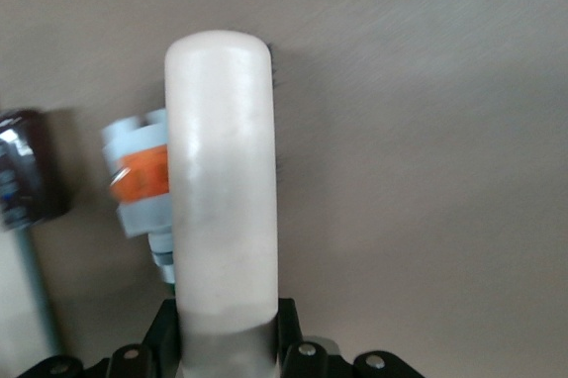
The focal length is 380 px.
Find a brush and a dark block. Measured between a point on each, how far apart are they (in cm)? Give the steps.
Brush: pixel (223, 188), depth: about 13.1 cm
Dark block: pixel (15, 178), depth: about 16.7 cm
Gap across the image: about 9.5 cm
Depth gap = 16.7 - 13.1 = 3.6 cm
Total distance = sqrt(gap across the image^2 + depth gap^2) = sqrt(9.5^2 + 3.6^2) = 10.2 cm
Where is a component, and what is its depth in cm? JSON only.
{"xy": [138, 182], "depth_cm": 15.6}
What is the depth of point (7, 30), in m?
0.177
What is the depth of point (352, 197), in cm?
18.2
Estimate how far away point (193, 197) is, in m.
0.133
